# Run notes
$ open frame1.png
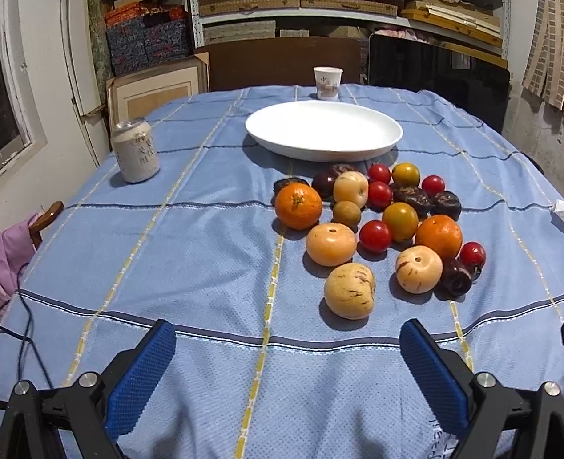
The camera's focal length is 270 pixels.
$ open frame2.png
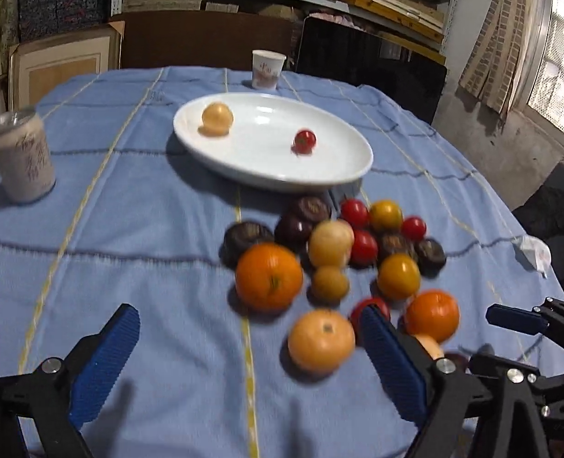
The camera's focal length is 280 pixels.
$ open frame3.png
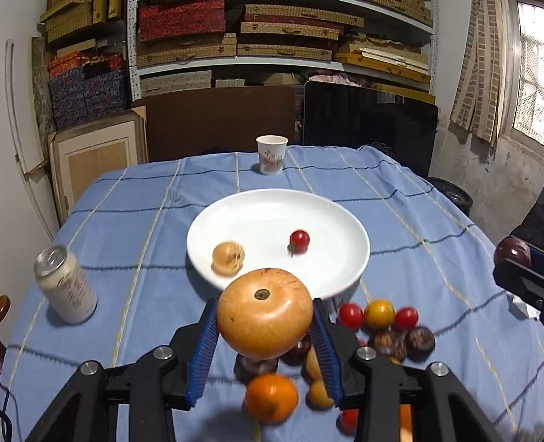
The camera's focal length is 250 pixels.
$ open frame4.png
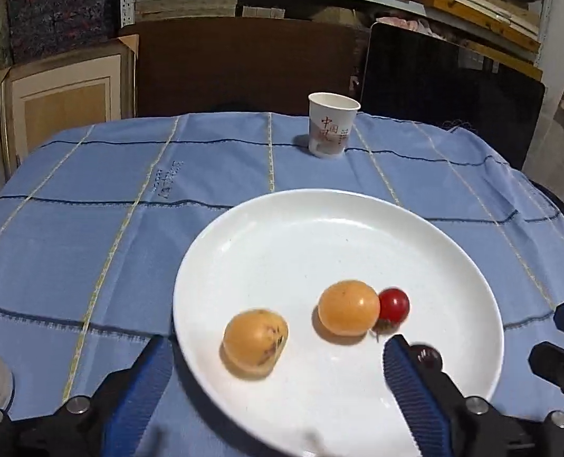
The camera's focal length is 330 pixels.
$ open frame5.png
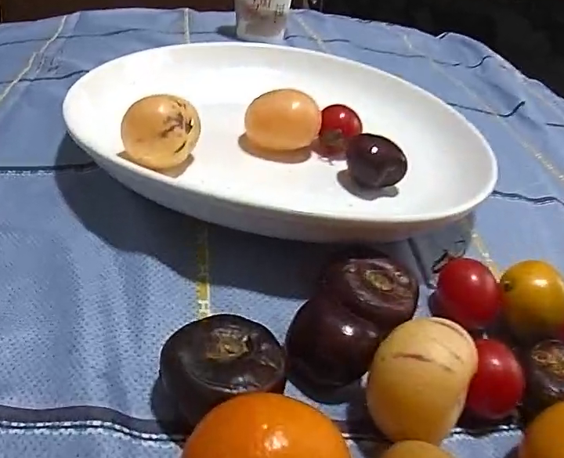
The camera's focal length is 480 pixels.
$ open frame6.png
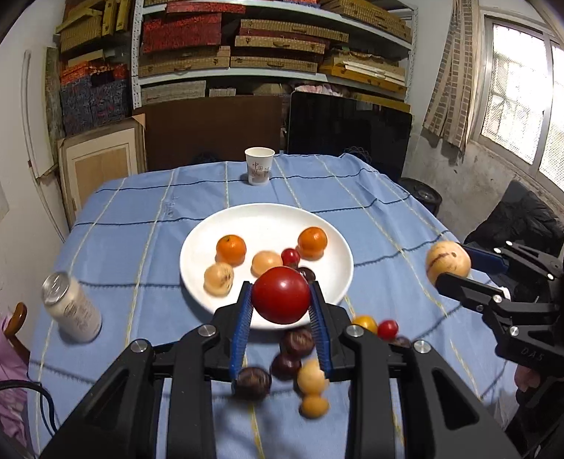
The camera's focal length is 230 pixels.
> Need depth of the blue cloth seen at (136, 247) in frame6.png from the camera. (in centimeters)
34.9 cm.
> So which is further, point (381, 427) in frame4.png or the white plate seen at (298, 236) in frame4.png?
The white plate seen at (298, 236) in frame4.png.
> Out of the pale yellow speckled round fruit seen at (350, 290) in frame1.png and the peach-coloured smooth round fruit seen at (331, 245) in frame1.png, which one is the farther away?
The peach-coloured smooth round fruit.
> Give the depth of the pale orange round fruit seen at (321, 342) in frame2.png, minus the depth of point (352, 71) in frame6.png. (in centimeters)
-98.7 cm.
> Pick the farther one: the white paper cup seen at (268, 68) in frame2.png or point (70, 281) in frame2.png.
The white paper cup seen at (268, 68) in frame2.png.
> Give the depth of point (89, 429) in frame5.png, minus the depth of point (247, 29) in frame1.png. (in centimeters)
-107.4 cm.
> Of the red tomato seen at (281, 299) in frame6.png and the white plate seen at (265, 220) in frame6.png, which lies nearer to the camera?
The red tomato.
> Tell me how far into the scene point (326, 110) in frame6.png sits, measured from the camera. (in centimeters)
123.3 cm.
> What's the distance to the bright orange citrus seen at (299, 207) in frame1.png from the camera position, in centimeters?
25.3 cm.
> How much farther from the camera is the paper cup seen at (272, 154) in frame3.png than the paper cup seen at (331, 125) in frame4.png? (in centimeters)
14.1 cm.
